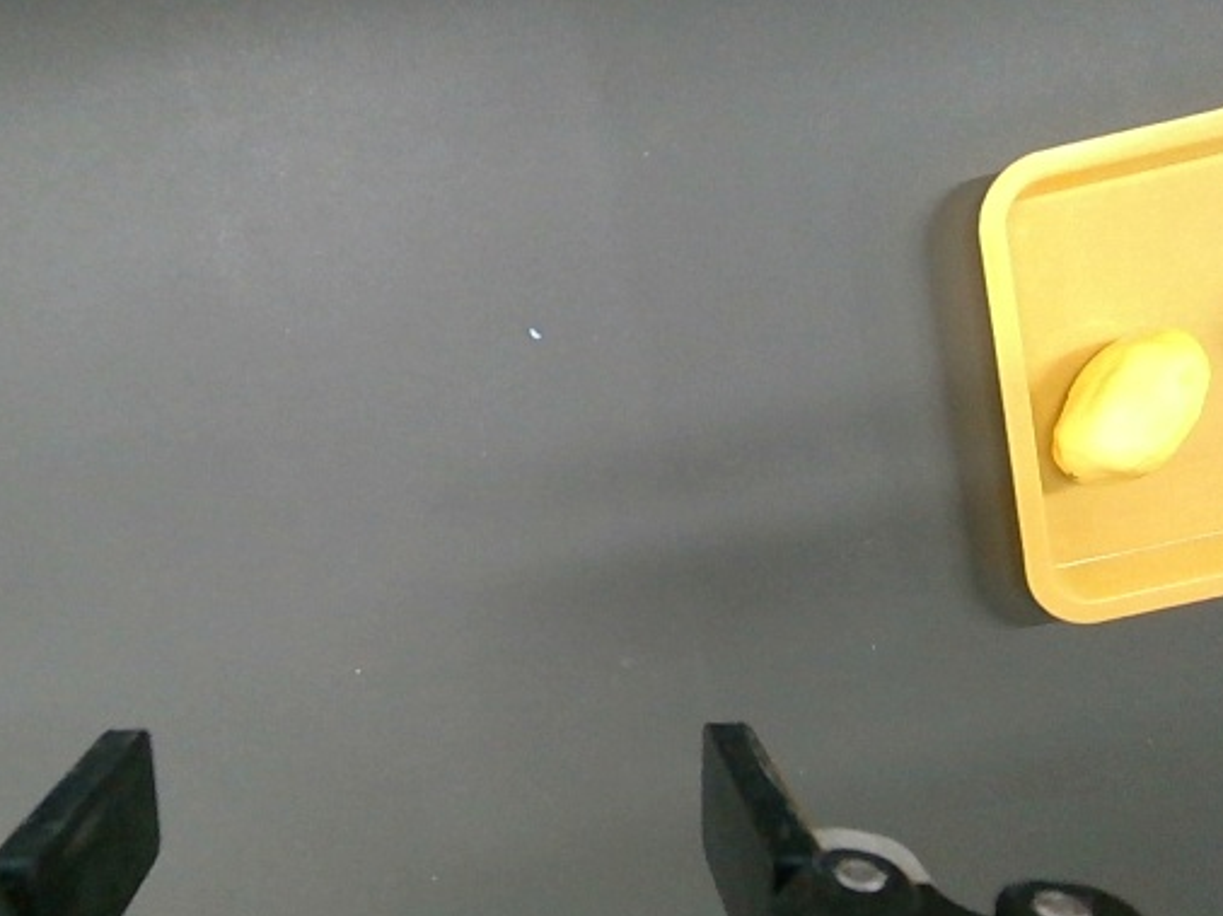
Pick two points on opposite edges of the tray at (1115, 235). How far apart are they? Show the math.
Physical size ≈ 26.6 cm
Edges: (1117, 134), (1117, 617)
Size in pixels = 617 - 134 = 483 px
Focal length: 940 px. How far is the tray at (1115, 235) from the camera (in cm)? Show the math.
Distance from the camera = focal length × physical size / size in pixels = 940 × 26.6 / 483 = 51.8 cm
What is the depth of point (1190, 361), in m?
0.483
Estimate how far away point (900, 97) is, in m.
0.504
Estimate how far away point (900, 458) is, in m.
0.538
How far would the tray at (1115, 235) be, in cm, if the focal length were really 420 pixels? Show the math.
Distance from the camera = focal length × physical size / size in pixels = 420 × 26.6 / 483 = 23.1 cm
